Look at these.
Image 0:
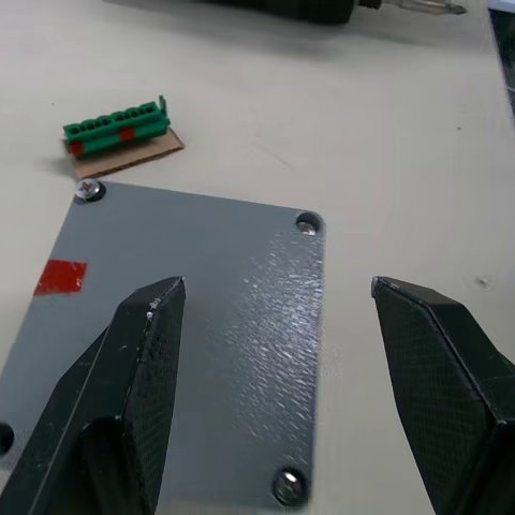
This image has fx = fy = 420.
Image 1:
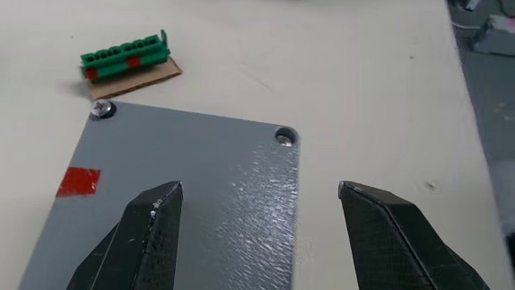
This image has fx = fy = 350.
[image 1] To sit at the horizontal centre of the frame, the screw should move right.
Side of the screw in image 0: left.
